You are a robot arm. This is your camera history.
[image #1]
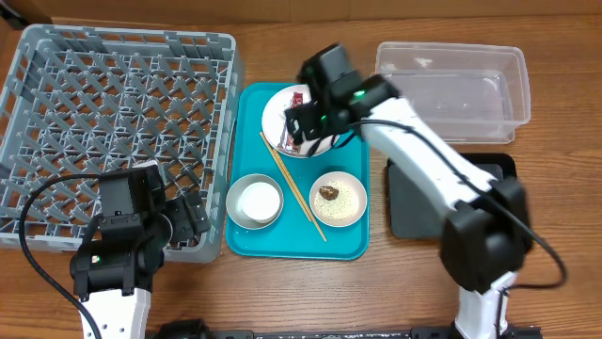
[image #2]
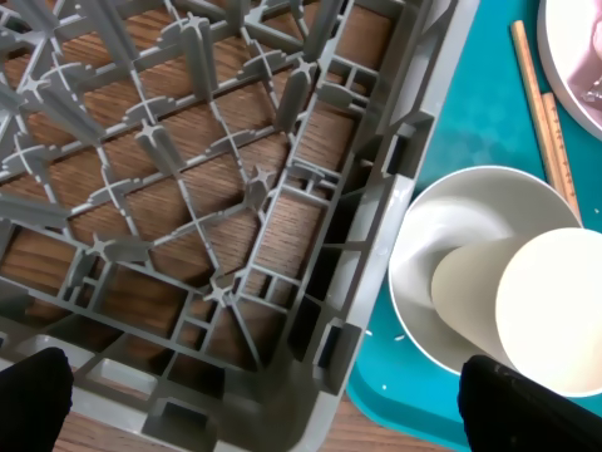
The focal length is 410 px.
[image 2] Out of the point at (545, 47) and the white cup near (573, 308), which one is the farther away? The point at (545, 47)
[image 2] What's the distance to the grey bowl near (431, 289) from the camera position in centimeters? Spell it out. Twenty-seven centimetres
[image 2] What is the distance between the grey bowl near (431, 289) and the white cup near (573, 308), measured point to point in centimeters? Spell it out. Nine centimetres
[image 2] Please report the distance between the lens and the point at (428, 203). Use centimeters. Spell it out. Twenty-seven centimetres
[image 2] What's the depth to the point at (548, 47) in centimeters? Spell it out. Twenty-eight centimetres
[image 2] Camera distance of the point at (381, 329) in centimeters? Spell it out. Twenty-seven centimetres
